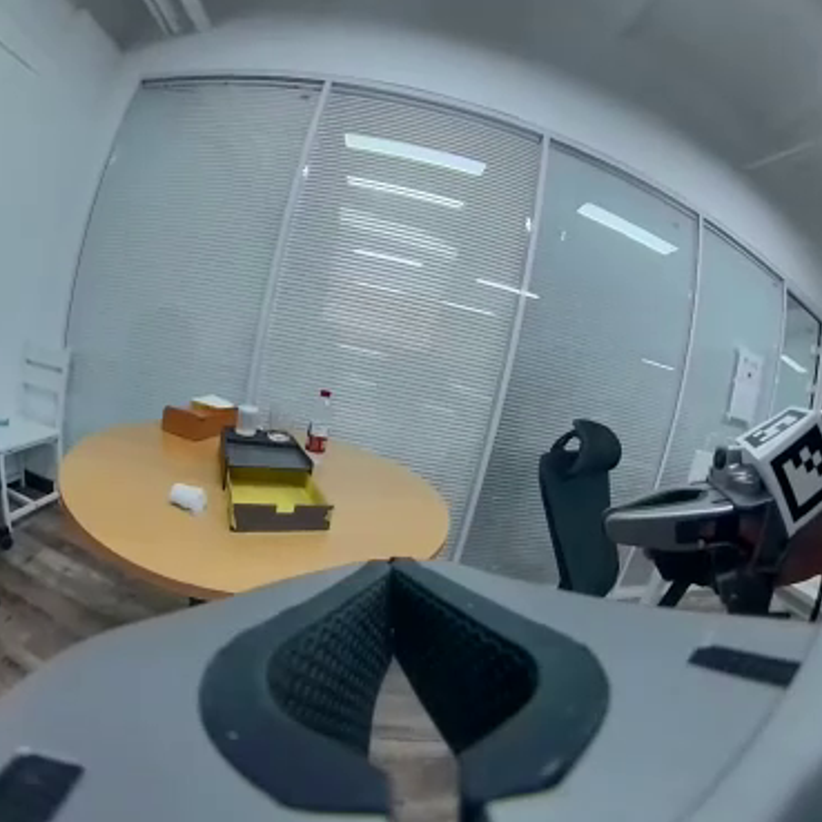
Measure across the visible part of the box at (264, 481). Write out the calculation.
Physical span ≈ 21.5 cm
Opposite edges: (223, 481), (315, 481)
Apparent span = 315 − 223 = 92 px
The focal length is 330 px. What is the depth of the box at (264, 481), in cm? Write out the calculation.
Distance from the camera = focal length × physical span / apparent span = 330 × 21.5 / 92 = 77.1 cm
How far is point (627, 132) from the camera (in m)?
1.339
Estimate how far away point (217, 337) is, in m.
1.405
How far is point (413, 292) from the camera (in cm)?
141.9
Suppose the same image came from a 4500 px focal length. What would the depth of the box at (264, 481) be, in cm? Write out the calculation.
Distance from the camera = focal length × physical span / apparent span = 4500 × 21.5 / 92 = 1051.6 cm
